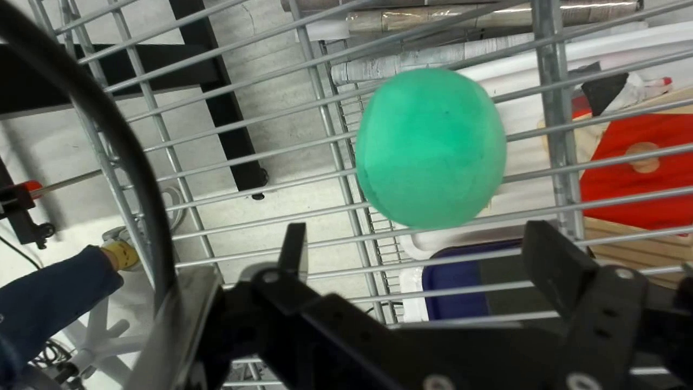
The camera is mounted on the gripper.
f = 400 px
Operator: How far into the scene is the point at (495,336), counting from the camera? I need it in cm. Use a full sentence.
Robot: Measured from the camera, the point at (495,336) is 9.4 centimeters away.
Operator: Are the camera and the point at (259,170) more than 210 centimeters apart? Write 1 for yes and 0 for no.
Robot: 0
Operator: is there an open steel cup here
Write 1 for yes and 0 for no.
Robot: 0
Operator: Where in the image can you see a ball?
Robot: (432,149)
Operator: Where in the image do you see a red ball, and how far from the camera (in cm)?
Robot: This image doesn't seem to have a red ball in it.
